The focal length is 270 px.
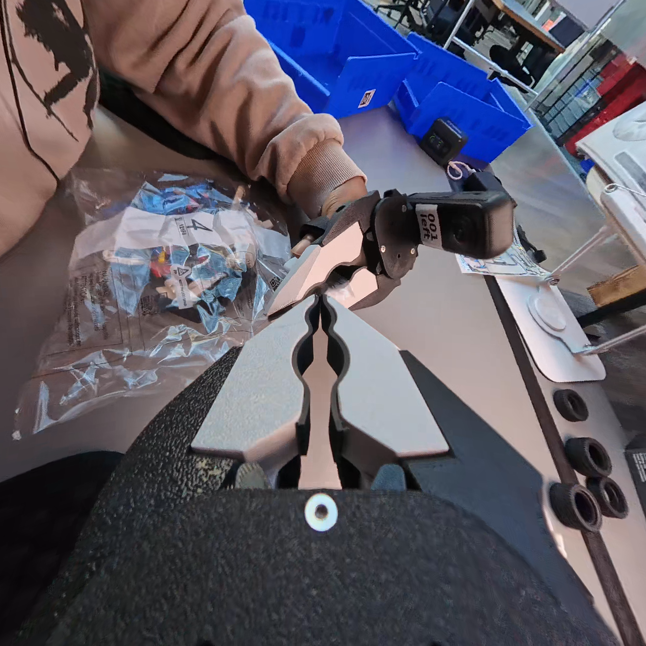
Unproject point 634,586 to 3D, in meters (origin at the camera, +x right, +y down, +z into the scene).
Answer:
(0.330, 0.279, 0.287)

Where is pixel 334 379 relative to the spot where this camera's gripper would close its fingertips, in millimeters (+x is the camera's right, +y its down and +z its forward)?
(12, 72, 124)

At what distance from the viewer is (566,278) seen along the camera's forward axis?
2.065 m

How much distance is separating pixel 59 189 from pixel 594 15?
3.541 m

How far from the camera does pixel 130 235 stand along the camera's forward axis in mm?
268

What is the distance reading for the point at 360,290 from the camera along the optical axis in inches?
9.10

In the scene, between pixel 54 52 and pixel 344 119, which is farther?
pixel 344 119

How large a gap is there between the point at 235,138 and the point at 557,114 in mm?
5802

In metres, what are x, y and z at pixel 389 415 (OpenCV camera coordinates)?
(0.018, 0.025, 0.072)

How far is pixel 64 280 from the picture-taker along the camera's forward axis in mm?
229

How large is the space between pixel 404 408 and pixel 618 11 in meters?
6.171

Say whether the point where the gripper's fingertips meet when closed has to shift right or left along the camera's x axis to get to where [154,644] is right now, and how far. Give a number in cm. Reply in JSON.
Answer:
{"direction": "left", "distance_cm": 2.3}

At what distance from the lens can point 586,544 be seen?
0.949 feet

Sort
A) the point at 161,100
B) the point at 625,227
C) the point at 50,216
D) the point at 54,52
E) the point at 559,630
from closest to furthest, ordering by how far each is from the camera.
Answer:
the point at 559,630
the point at 54,52
the point at 50,216
the point at 161,100
the point at 625,227

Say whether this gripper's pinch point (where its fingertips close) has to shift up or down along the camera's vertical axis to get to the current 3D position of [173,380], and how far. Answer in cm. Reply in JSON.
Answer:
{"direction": "down", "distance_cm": 6.2}

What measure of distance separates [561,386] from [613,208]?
9.68 inches

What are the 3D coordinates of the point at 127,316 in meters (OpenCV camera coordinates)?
(-0.169, -0.006, 0.234)

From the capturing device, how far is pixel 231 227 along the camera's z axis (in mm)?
315

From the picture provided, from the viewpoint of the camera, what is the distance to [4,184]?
0.213m

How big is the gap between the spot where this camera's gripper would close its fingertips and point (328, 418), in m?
0.146

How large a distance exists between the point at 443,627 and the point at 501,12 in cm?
386.3

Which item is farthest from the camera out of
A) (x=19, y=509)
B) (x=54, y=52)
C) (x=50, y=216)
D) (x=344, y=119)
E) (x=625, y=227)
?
(x=344, y=119)

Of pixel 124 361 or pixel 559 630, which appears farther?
pixel 124 361

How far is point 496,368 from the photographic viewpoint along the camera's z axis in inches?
14.38

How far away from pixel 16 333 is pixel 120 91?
30.6 centimetres

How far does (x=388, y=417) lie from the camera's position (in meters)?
0.072

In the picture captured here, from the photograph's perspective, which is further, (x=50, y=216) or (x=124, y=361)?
(x=50, y=216)
